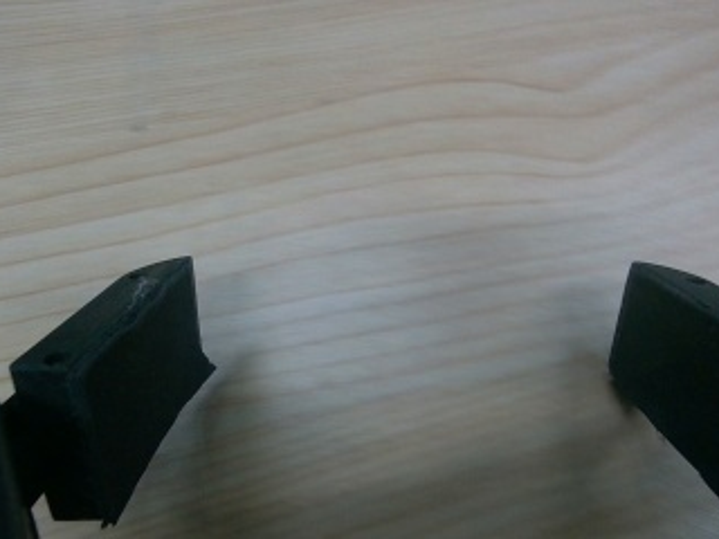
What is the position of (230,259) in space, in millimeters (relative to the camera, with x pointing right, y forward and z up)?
(-31, 115, 2)

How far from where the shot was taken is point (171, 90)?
144mm

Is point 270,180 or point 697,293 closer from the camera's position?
point 697,293

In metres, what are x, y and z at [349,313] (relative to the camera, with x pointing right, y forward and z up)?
(-0.002, 0.107, -0.010)

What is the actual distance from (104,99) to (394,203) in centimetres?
9.5

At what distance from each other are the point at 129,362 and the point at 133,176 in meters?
0.078

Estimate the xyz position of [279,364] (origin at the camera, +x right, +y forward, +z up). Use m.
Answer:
(-0.017, 0.103, -0.020)

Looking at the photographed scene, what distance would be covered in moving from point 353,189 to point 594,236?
5.8 cm

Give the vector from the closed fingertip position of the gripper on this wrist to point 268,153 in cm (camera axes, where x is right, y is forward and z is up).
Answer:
(-3.5, 1.7, 3.7)

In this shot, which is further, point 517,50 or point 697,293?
point 517,50

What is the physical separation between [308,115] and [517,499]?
10.6cm

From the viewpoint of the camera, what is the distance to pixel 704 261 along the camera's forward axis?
0.106 meters

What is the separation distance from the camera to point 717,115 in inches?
4.92

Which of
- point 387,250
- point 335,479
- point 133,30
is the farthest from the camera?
point 133,30

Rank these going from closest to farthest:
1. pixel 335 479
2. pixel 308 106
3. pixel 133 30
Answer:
pixel 335 479 → pixel 308 106 → pixel 133 30

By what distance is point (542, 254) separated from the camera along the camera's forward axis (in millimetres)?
110

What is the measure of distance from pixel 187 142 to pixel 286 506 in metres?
0.096

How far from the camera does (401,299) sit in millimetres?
108

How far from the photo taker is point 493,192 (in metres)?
0.119

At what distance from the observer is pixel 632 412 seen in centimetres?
9.3

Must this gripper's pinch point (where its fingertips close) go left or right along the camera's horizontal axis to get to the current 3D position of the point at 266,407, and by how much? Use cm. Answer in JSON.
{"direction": "left", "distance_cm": 3.0}

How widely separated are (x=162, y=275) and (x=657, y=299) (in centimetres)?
7.9

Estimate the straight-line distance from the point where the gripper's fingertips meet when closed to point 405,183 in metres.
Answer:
0.030

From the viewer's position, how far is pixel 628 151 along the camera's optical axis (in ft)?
0.399

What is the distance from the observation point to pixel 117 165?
13.2 centimetres

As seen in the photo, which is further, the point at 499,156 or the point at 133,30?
the point at 133,30

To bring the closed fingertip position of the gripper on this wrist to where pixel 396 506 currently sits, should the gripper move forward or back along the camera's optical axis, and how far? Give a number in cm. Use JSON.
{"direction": "back", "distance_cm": 2.4}
